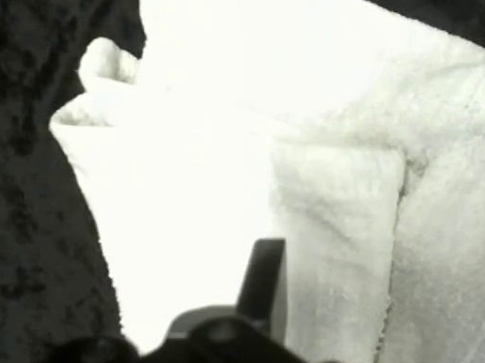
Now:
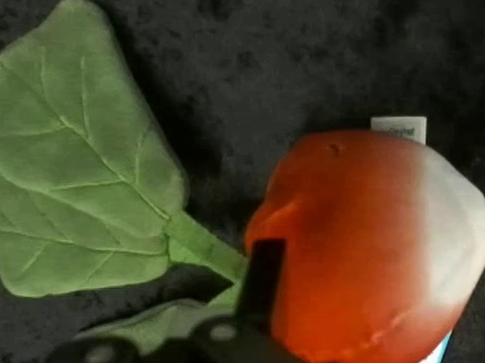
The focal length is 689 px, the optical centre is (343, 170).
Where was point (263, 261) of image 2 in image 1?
on the gripper
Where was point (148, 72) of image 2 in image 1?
out of view
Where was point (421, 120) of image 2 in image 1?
out of view
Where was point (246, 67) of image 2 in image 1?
out of view
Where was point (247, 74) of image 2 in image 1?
out of view
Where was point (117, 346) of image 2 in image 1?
on the gripper
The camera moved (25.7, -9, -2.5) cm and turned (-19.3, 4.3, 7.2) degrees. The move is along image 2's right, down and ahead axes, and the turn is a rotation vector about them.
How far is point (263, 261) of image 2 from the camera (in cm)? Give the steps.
In image 1: it moves with the camera, so can't triangulate
Estimated depth ≈ 14.3 cm
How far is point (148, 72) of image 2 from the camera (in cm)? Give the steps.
In image 1: out of view, so can't triangulate
Estimated depth ≈ 23.6 cm
